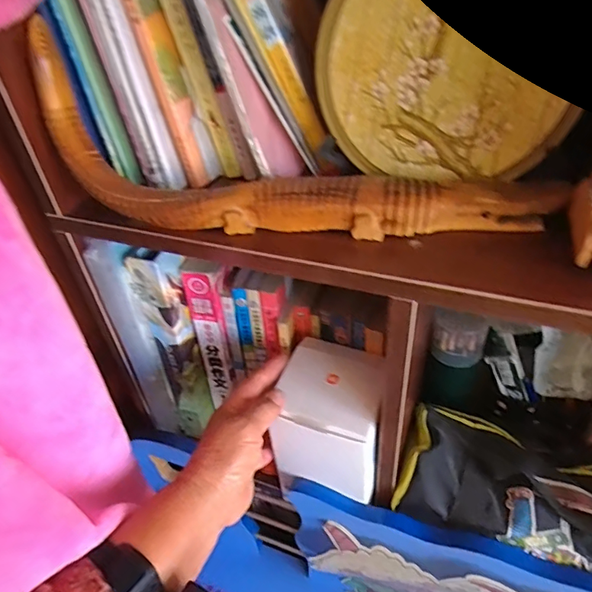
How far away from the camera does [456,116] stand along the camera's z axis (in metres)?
0.334

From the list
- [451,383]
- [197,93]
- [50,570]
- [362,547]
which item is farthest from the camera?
[451,383]

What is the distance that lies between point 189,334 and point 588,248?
0.367 m

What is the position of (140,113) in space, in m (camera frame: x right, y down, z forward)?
(-0.121, -0.142, 0.367)

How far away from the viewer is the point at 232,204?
0.340 m

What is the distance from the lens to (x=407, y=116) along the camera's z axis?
0.344 metres

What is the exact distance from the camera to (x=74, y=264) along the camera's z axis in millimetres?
431

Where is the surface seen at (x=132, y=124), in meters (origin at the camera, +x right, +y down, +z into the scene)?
(-0.129, -0.135, 0.373)

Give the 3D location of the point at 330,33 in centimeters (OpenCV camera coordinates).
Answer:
(2.3, -18.1, 32.8)

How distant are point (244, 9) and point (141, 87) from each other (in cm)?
9.5

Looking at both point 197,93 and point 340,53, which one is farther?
point 197,93

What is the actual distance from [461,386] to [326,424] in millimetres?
195

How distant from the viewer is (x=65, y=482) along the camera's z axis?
1.145ft

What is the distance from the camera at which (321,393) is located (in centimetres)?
43.4

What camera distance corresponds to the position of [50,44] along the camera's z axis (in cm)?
33.1

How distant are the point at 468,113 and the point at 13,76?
12.63 inches

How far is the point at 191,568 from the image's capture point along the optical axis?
33.4cm

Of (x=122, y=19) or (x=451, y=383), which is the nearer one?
(x=122, y=19)

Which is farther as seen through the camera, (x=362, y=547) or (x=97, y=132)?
(x=362, y=547)

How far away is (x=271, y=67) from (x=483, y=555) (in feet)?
1.462

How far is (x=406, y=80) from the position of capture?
0.334 m

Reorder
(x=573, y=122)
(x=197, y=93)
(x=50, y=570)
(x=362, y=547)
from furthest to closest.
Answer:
1. (x=362, y=547)
2. (x=197, y=93)
3. (x=573, y=122)
4. (x=50, y=570)

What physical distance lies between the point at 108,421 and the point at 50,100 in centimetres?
23.8
